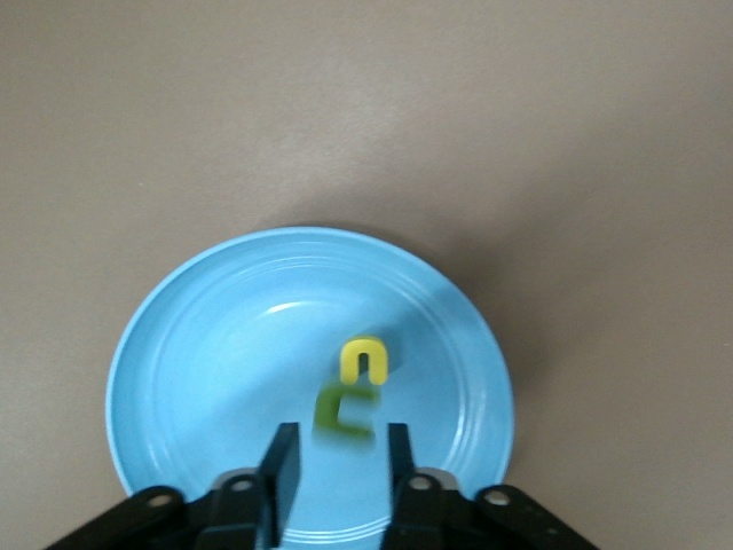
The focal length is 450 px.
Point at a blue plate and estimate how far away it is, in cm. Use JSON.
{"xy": [227, 354], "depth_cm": 22.6}
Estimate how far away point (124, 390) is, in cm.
21.6
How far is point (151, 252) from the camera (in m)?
0.222
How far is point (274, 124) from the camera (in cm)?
21.0
